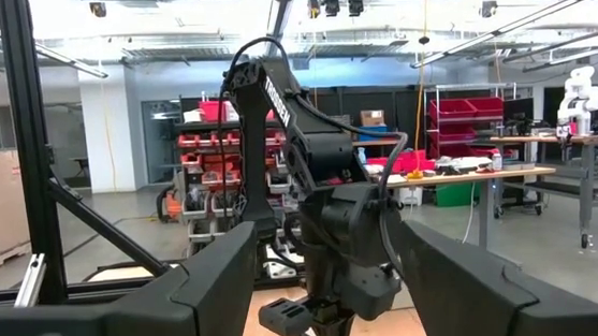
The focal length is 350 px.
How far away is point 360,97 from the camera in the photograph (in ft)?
15.568

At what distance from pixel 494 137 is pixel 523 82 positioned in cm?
218.7

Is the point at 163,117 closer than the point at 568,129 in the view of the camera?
No

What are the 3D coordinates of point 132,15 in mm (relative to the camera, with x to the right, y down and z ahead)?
(-2087, -1910, 4323)

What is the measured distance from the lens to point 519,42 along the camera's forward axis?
5.270m

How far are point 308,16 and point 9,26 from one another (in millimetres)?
4427

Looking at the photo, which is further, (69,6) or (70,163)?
(70,163)

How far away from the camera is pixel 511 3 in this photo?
14.736ft

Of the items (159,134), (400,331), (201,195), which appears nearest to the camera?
(400,331)

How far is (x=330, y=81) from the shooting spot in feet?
17.363

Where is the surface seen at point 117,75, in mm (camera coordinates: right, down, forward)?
(-2760, -1403, 5228)

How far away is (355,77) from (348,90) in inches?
25.85

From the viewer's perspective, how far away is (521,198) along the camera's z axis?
13.819 ft

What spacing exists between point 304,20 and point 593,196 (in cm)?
378.5

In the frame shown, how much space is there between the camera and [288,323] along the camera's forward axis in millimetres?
347

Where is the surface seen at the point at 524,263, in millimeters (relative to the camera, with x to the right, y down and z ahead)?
(1830, 776, 2802)

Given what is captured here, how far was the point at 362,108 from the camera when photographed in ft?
15.455

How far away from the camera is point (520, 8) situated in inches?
187.10

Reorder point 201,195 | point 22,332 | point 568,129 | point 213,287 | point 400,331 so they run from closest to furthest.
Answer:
point 22,332 < point 213,287 < point 400,331 < point 201,195 < point 568,129

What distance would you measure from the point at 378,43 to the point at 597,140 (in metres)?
3.047

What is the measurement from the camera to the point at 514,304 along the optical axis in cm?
5.8

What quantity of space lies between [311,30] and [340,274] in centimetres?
485.8

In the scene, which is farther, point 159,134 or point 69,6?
point 159,134
